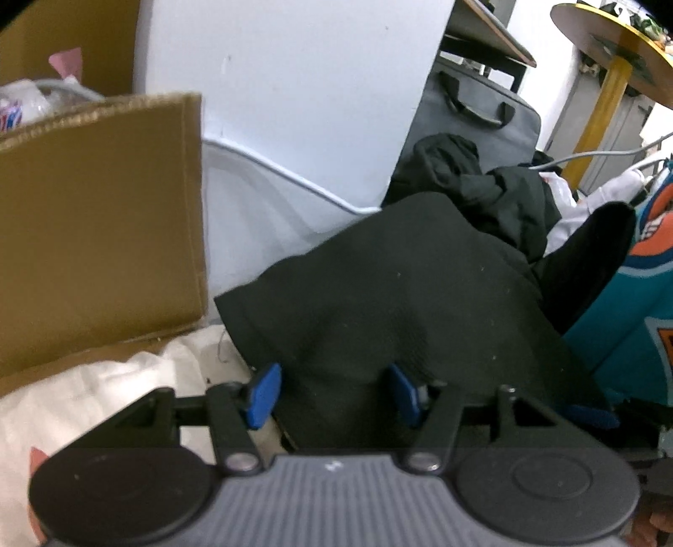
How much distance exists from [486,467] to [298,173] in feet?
0.774

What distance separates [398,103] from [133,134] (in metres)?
0.224

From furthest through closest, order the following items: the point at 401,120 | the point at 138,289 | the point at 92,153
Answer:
1. the point at 401,120
2. the point at 138,289
3. the point at 92,153

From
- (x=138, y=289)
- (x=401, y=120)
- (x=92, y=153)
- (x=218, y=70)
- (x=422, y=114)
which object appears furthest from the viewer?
(x=422, y=114)

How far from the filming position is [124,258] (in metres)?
0.171

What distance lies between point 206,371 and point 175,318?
0.200ft

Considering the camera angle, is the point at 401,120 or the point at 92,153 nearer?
the point at 92,153

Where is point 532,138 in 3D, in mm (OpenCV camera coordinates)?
(401, -330, 480)

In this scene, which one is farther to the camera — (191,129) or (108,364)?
(108,364)

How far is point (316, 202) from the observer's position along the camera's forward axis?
257 millimetres

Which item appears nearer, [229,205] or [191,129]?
[191,129]

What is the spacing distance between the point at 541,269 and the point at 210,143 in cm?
34.9

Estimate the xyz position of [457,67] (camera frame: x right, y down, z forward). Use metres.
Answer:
(0.211, -0.408, 0.405)

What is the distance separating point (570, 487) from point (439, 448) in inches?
1.32

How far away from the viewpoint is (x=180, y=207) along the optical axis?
0.163m

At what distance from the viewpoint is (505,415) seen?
2.96 inches

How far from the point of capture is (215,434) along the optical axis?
2.74 inches

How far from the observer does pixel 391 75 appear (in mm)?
214

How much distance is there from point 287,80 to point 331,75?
3.6 cm

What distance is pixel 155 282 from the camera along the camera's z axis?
0.668 ft

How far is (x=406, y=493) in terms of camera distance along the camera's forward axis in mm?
51

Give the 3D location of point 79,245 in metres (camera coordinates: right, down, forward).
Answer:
(-0.162, -0.034, 0.142)

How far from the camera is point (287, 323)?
7.71 inches
